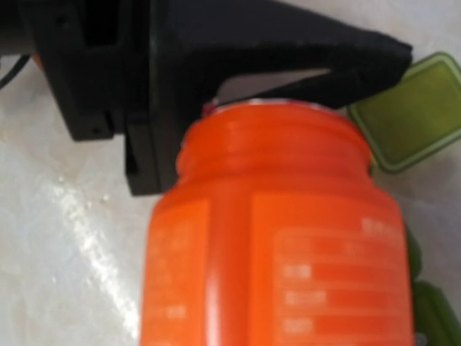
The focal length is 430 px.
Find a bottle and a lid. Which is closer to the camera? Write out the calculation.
Bottle: pixel (278, 241), depth ≈ 5.9 cm
Lid: pixel (414, 119), depth ≈ 13.0 cm
Compare the depths: 5.9 < 13.0
Answer: bottle
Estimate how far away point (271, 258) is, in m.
0.058
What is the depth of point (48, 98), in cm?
17.9
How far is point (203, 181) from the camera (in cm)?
6.8
